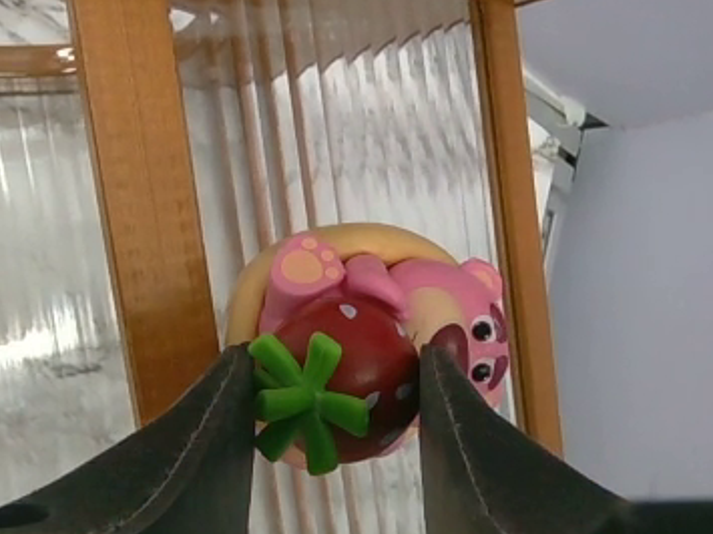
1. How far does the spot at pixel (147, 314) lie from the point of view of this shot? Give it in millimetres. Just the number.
170
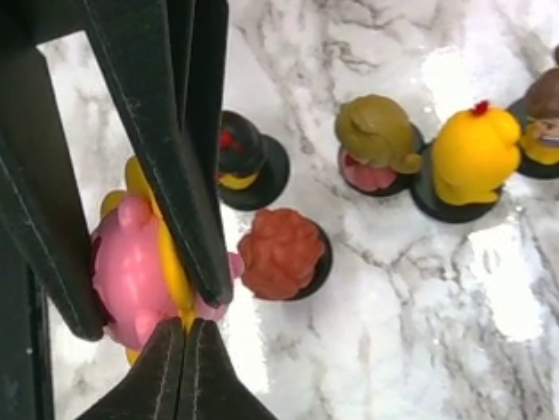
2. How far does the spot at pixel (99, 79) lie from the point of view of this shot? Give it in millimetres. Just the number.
449
